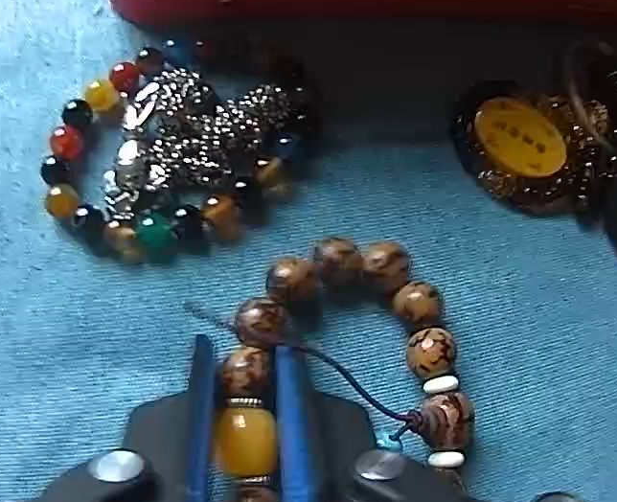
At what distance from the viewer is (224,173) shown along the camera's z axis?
13.6 centimetres

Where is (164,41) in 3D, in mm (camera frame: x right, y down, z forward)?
(-38, -56, 147)

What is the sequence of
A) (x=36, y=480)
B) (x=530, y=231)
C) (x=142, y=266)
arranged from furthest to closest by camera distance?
(x=530, y=231)
(x=142, y=266)
(x=36, y=480)

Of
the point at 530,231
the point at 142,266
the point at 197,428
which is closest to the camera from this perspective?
the point at 197,428

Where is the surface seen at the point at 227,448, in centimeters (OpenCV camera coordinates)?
(-1.5, 3.9, 10.9)

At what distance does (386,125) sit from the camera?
15.3 centimetres

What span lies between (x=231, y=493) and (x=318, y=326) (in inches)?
1.66

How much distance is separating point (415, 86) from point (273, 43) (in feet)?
0.136

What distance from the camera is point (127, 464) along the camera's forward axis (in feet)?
0.251

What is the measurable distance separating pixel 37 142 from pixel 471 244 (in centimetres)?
11.3

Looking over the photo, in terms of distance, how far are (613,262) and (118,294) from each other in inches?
5.22

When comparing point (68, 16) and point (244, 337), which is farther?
point (68, 16)

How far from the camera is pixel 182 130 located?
0.446 ft

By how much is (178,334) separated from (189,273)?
0.047 ft

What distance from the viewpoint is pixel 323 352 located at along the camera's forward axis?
13.1 centimetres

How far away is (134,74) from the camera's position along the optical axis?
139 millimetres

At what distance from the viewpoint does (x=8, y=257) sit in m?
0.124

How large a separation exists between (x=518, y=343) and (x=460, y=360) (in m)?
0.017

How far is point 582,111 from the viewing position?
15.9 cm

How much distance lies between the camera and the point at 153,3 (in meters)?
0.140

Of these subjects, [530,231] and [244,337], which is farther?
[530,231]

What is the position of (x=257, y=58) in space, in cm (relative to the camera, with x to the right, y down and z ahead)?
(-1.3, -5.0, 14.8)

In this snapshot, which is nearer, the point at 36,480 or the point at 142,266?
the point at 36,480
